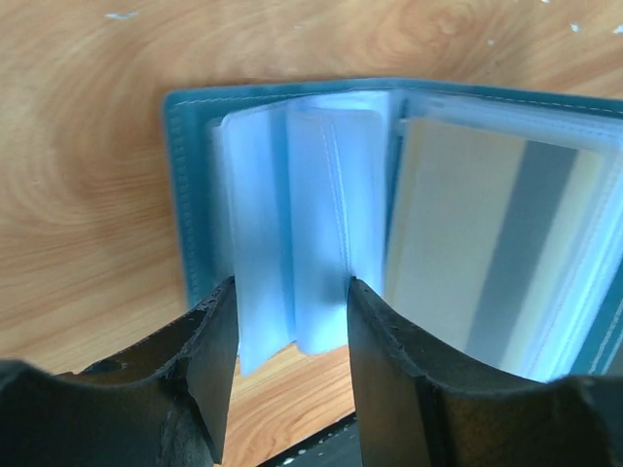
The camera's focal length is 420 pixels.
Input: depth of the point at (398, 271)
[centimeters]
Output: 15.1
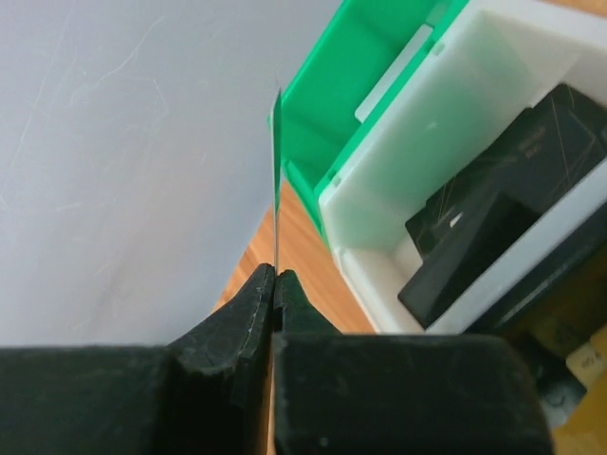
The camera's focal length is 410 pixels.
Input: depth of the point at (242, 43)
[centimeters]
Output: 40.4
